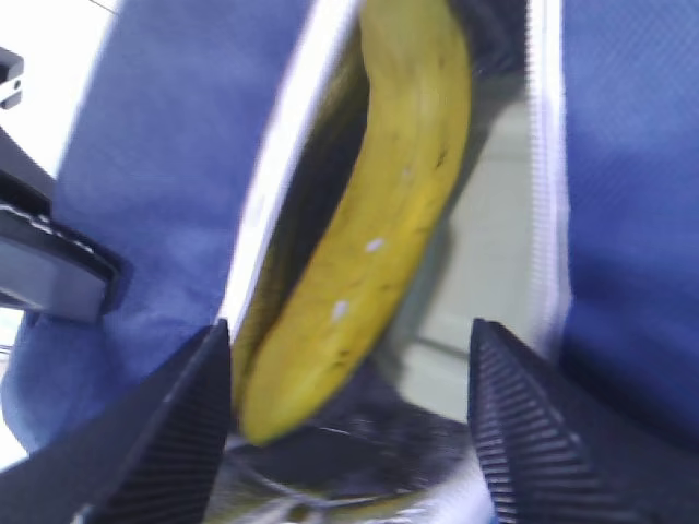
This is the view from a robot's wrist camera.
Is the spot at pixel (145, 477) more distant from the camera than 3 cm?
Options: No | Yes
Yes
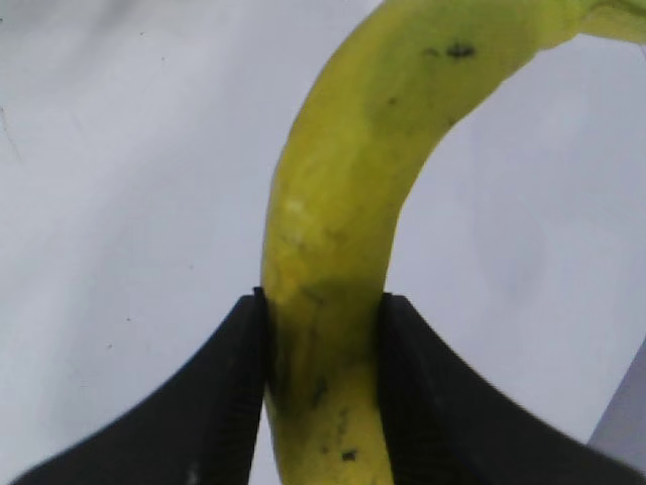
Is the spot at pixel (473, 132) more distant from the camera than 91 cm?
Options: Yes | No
No
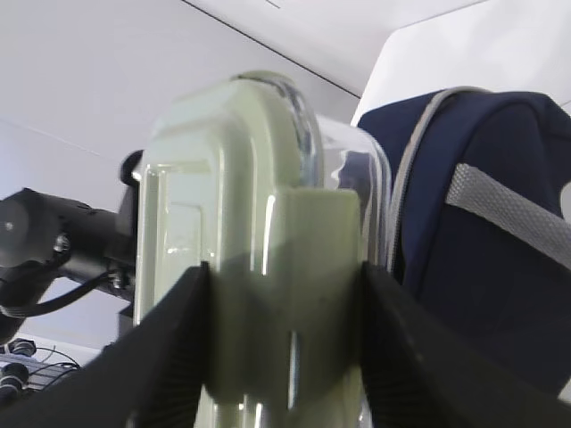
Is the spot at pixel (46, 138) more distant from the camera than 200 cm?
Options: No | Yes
No
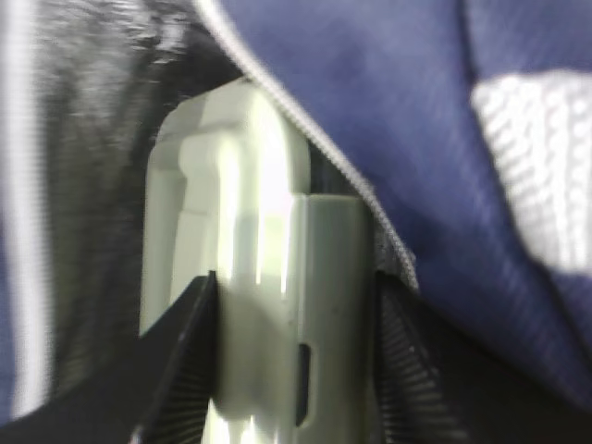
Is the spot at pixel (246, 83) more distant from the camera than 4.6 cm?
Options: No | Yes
Yes
